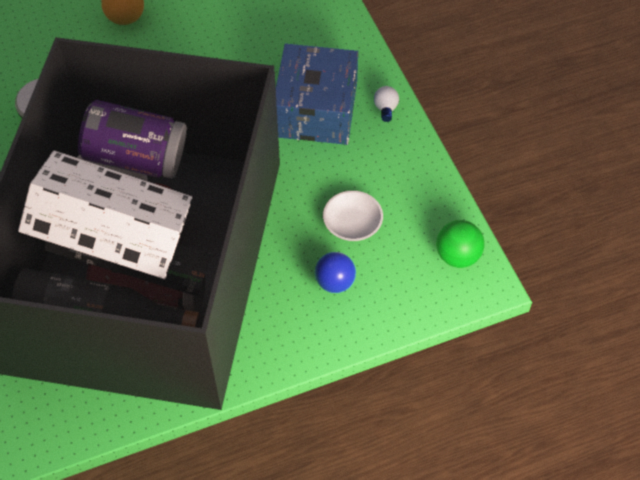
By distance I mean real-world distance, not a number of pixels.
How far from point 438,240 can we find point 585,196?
1.126m

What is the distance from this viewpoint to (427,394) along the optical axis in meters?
2.202

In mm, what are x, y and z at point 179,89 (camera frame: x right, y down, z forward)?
(-194, -208, 1450)

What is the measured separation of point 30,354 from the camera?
4.304 ft

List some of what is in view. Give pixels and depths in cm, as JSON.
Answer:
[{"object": "box", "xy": [316, 93], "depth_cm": 154.1}, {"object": "bulb", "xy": [386, 102], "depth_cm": 159.1}]

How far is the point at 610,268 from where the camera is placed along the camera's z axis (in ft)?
7.751

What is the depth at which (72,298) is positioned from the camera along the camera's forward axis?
51.59 inches

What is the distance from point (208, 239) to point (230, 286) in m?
0.217

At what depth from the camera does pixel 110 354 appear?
4.163 ft

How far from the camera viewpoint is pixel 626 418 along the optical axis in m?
2.172

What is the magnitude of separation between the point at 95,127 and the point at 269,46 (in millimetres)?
446

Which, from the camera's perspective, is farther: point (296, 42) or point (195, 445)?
point (195, 445)

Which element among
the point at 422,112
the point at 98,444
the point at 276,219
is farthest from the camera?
the point at 422,112

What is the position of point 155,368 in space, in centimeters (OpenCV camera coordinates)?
(-20.1, 15.7, 128.1)

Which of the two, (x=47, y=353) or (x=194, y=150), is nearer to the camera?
(x=47, y=353)

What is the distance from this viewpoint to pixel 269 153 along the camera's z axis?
145.0cm

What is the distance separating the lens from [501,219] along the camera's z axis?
2.433 metres

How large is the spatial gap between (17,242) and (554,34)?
1.784 meters
